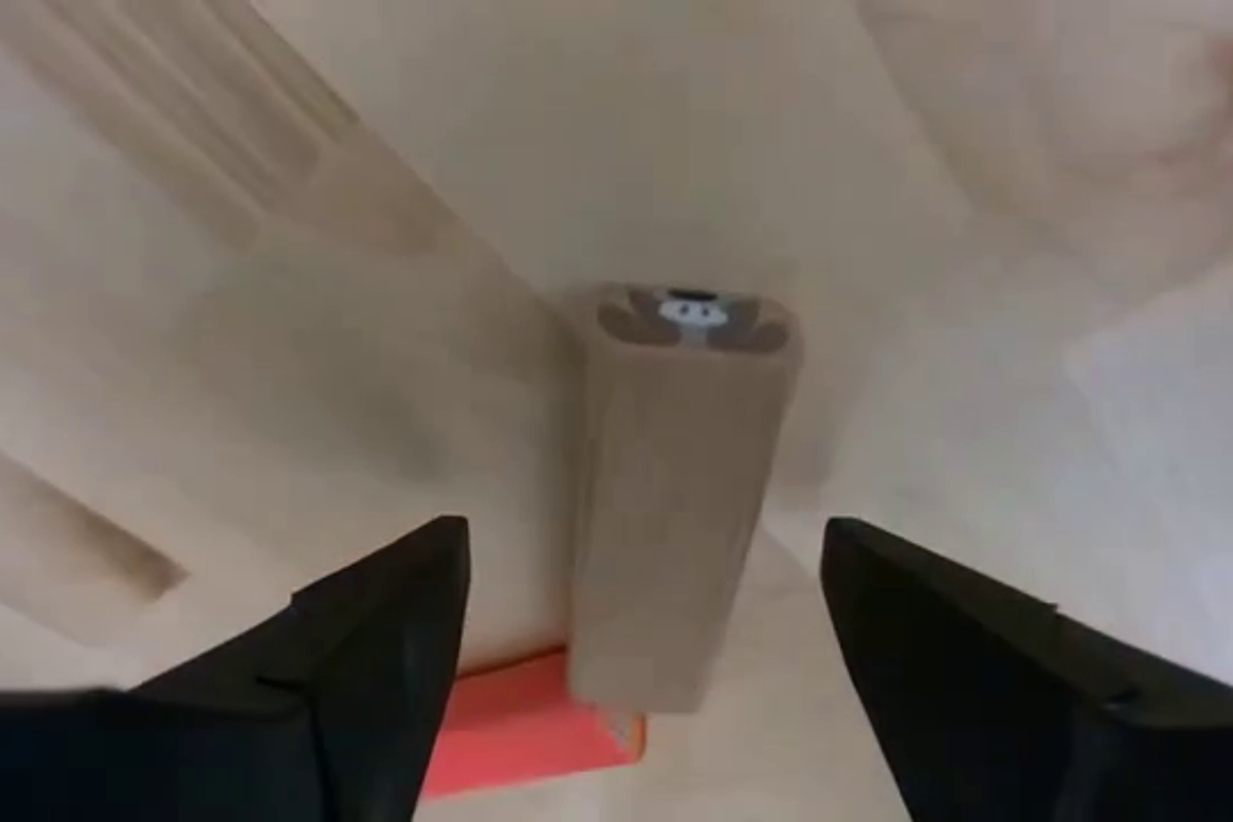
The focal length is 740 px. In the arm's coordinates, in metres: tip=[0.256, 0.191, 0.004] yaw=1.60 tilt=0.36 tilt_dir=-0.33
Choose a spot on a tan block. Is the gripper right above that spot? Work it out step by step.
Tan block: at (677, 494)
Spot straight below the gripper: (656, 539)
Error right in the image ~ 0.002 m
Error up in the image ~ 0.013 m
Image right, in the arm's axes = (cos(yaw), sin(yaw)) = (cos(1.60), sin(1.60)) = (-0.029, 1.000)
Image up, in the arm's axes = (-sin(yaw), cos(yaw)) = (-1.000, -0.029)
Move = error right * image right + error up * image up = 0.002 * (-0.029, 1.000) + 0.013 * (-1.000, -0.029) = (-0.013, 0.002) m
Target = tip + move = (0.256, 0.191) + (-0.013, 0.002) = (0.243, 0.193) m
Length of the move = sqrt((-0.013)**2 + 0.002**2) = 0.013 m
Lined up (within 0.02 m)? 0.013 < 0.02, so yes
